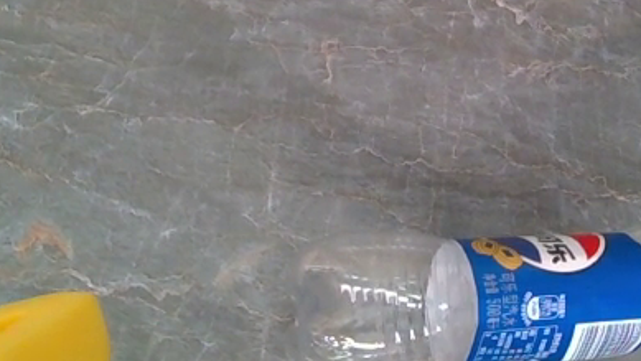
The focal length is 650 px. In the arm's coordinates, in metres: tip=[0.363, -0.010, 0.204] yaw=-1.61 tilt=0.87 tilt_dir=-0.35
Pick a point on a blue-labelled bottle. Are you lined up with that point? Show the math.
Blue-labelled bottle: at (399, 307)
Going straight down, the gripper lands at: (273, 332)
Offset right in the picture ≈ 0.050 m
Offset up in the picture ≈ 0.010 m
Picture right, in the arm's axes = (cos(yaw), sin(yaw)) = (cos(-1.61), sin(-1.61)) = (-0.039, -0.999)
Picture up, in the arm's axes = (-sin(yaw), cos(yaw)) = (0.999, -0.039)
Move = offset right × picture right + offset up × picture up = 0.050 × (-0.039, -0.999) + 0.010 × (0.999, -0.039) = (0.008, -0.050) m
Goal = tip + move = (0.363, -0.010) + (0.008, -0.050) = (0.371, -0.060) m
Length of the move = √(0.008² + (-0.050)²) = 0.051 m
Lined up (within 0.02 m)? 0.051 ≥ 0.02, so no
